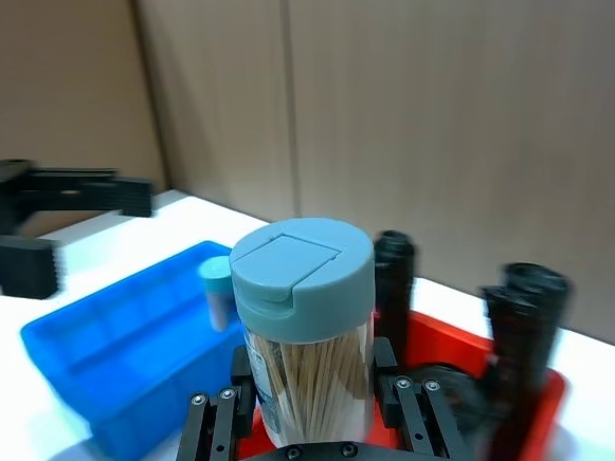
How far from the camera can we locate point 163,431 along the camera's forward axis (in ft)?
1.20

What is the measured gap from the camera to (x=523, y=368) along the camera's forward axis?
11.70 inches

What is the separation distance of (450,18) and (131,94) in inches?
24.82

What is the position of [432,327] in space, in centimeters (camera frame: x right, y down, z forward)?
(11.6, 9.0, 38.8)

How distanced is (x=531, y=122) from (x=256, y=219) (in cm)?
49.2

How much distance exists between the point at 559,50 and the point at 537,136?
0.272 feet

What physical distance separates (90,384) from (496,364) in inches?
15.59

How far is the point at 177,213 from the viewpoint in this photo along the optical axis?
829mm

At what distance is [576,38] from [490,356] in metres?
0.30

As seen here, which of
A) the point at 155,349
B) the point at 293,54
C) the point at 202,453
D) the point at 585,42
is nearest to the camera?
the point at 202,453

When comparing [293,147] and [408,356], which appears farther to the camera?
[293,147]

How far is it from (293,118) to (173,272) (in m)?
0.29

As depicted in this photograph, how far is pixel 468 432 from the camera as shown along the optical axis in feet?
0.60

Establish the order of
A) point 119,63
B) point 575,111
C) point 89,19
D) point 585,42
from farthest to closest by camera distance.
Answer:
point 119,63 → point 89,19 → point 575,111 → point 585,42

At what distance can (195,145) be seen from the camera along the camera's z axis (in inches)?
32.60

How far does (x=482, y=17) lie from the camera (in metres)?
0.42

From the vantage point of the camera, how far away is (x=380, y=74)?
0.52 meters

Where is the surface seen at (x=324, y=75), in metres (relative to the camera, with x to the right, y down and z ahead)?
(0.023, -0.213, 0.571)

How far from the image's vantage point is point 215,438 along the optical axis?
122 millimetres

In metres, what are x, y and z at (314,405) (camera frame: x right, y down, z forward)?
(0.002, 0.055, 0.132)

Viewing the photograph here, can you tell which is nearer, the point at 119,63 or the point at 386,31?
the point at 386,31

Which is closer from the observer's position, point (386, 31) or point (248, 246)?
point (248, 246)

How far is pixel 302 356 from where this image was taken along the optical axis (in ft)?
0.40
